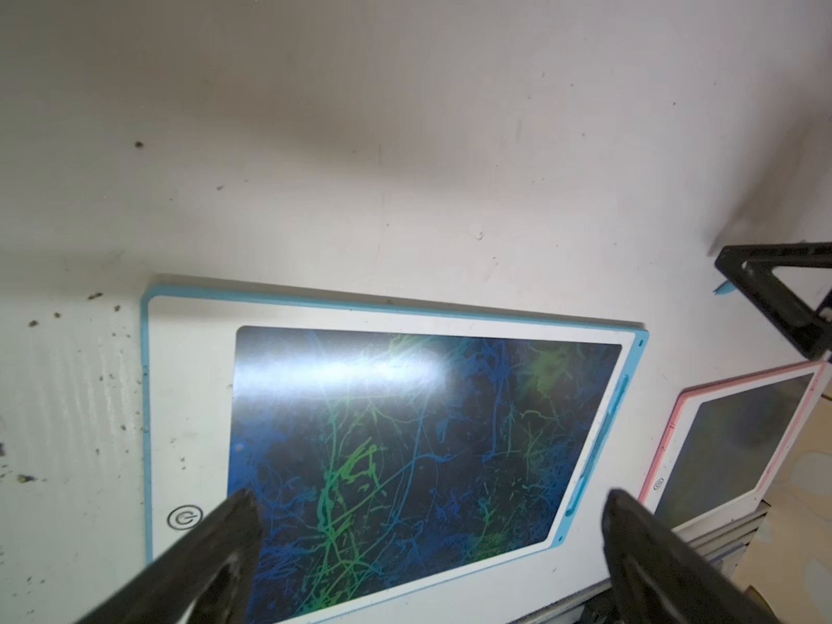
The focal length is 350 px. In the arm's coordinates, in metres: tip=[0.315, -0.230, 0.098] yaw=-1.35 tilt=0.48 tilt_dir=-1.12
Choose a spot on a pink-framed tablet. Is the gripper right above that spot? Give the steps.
Pink-framed tablet: at (736, 421)
Spot straight below the gripper: (352, 366)
Error right in the image ~ 0.400 m
Error up in the image ~ -0.157 m
Image right, in the arm's axes = (cos(yaw), sin(yaw)) = (cos(-1.35), sin(-1.35)) = (0.219, -0.976)
Image up, in the arm's axes = (-sin(yaw), cos(yaw)) = (0.976, 0.219)
Move = error right * image right + error up * image up = 0.400 * (0.219, -0.976) + (-0.157) * (0.976, 0.219) = (-0.066, -0.425) m
New position = tip + move = (0.315, -0.230) + (-0.066, -0.425) = (0.249, -0.655) m
Length of the move = sqrt((-0.066)**2 + (-0.425)**2) = 0.430 m
Lined up (within 0.02 m)? 0.430 >= 0.02, so no
